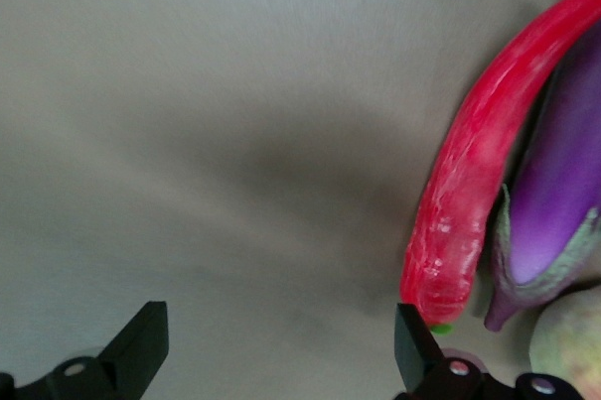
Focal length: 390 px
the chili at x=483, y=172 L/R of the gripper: Right
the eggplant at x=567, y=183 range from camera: 6in
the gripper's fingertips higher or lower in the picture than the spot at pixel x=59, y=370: Higher
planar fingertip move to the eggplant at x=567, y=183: Right by 5in; up by 2in
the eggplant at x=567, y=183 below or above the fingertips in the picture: Above
